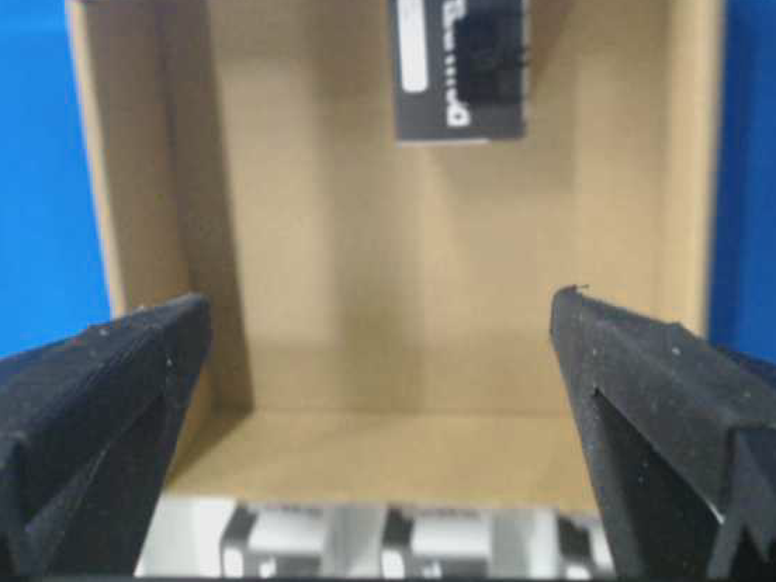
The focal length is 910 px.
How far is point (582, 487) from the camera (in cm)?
38.3
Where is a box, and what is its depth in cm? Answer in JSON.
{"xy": [380, 276], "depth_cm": 40.8}
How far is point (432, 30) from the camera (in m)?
0.315
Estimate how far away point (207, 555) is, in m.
0.471
